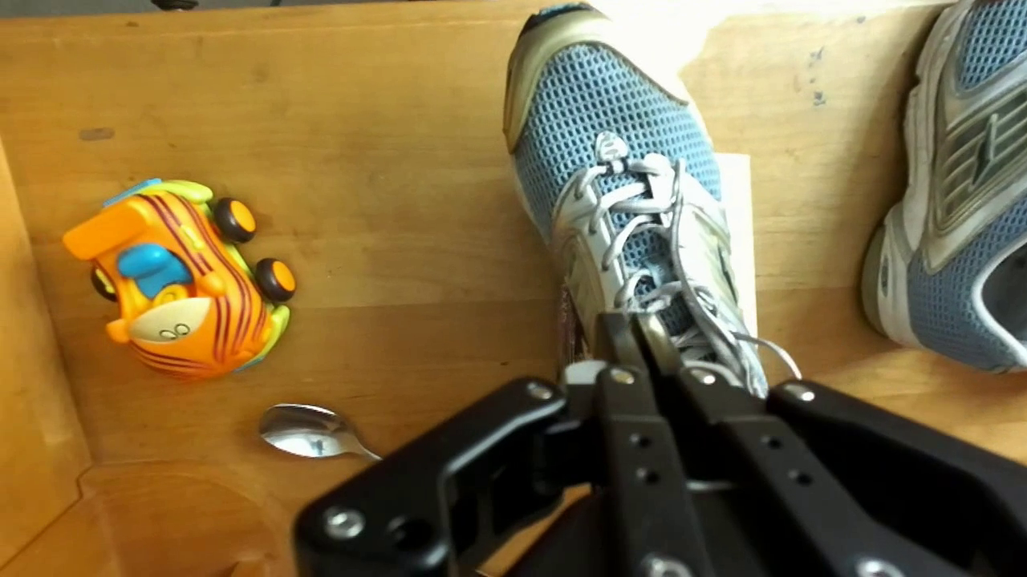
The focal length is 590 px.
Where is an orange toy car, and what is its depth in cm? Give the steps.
Location: (201, 323)
Opposite edges: (124, 192), (244, 368)
Size in the image = √((244 - 124)² + (368 - 192)²) = 213 px
True size ≈ 11.8 cm
Depth = focal length · true size / size in the image = 590 · 11.8 / 213 = 32.7 cm
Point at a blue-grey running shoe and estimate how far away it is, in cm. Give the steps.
Location: (607, 141)
Opposite edges: (540, 231), (719, 185)
Size in the image = √((719 - 540)² + (231 - 185)²) = 185 px
True size ≈ 9.2 cm
Depth = focal length · true size / size in the image = 590 · 9.2 / 185 = 29.3 cm
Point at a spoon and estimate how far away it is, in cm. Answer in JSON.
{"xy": [305, 429], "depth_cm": 39.9}
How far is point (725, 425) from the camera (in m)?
0.103
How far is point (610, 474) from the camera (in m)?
0.090
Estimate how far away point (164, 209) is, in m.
0.326
